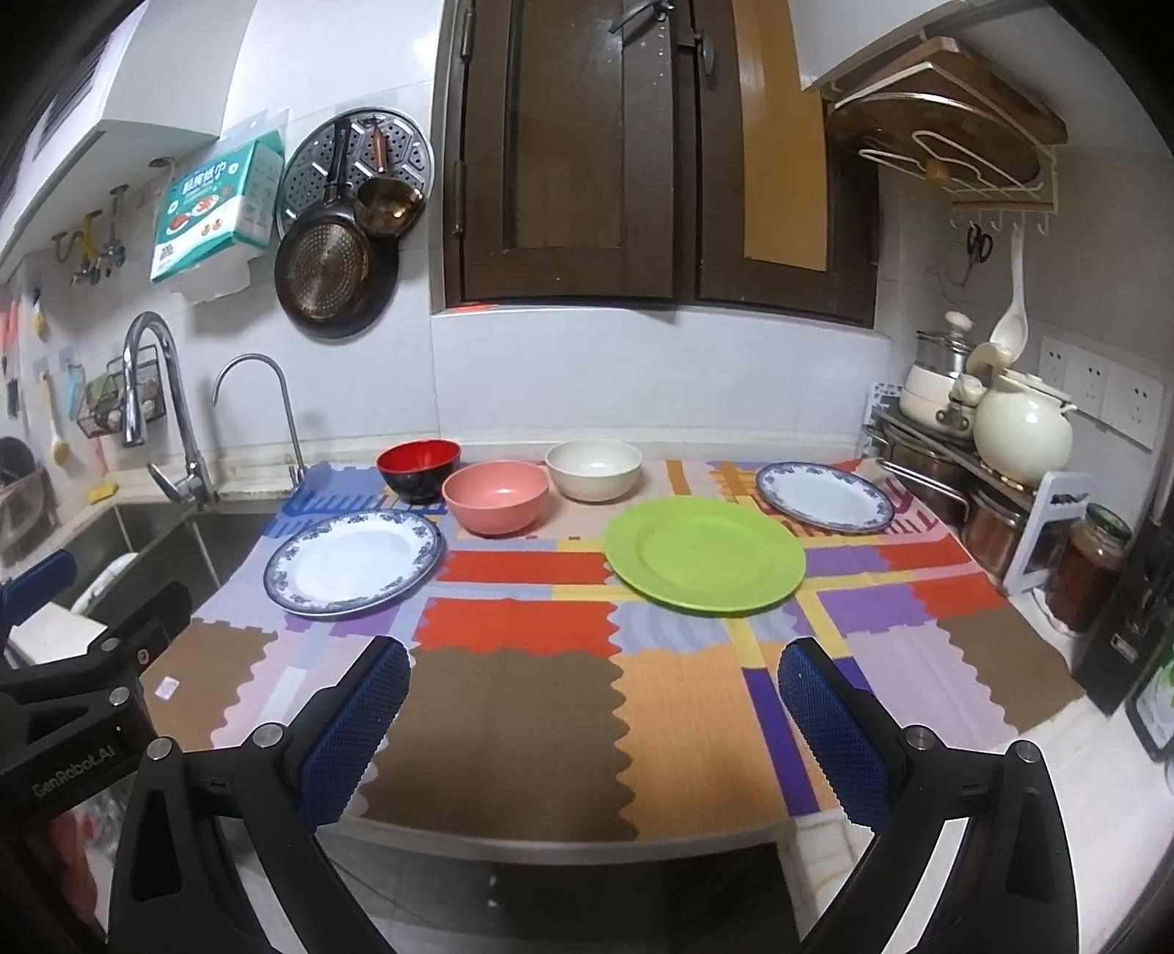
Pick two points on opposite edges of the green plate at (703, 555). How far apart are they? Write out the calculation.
Actual size: about 20.7 cm
Edge pixels: (604, 535), (804, 575)
Size in pixels = sqrt((804 - 604)^2 + (575 - 535)^2) = 204 px
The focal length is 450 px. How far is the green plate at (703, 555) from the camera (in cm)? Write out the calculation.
Distance = focal length * actual size / size in pixels = 450 * 20.7 / 204 = 45.7 cm
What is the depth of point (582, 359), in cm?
61.6
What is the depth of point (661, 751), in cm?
26.0
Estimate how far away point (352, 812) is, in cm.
20.1
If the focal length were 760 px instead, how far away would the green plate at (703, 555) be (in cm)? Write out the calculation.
Distance = focal length * actual size / size in pixels = 760 * 20.7 / 204 = 77.1 cm
